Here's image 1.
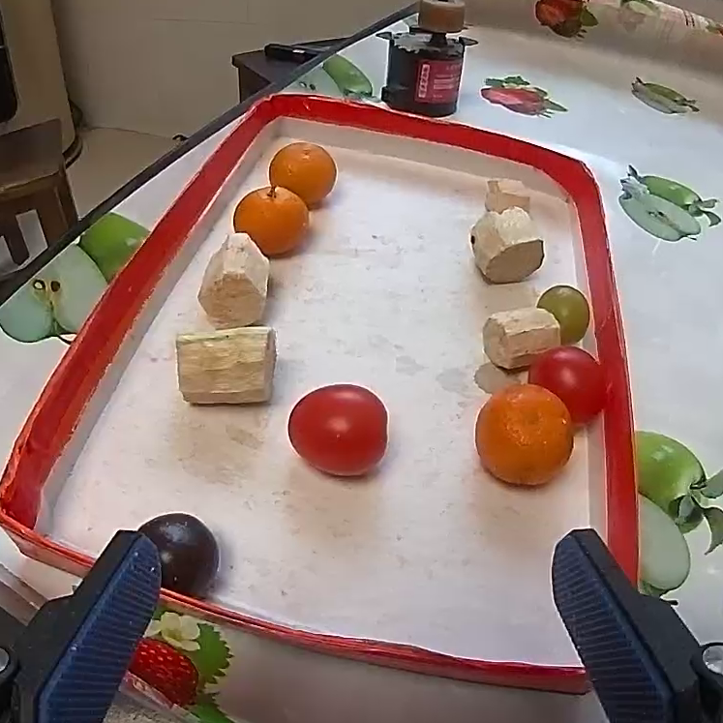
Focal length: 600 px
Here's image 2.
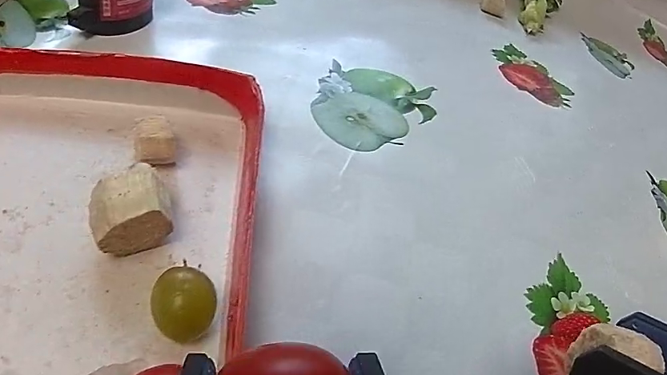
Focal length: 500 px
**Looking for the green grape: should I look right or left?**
left

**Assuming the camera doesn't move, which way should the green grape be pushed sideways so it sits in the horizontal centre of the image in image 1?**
left

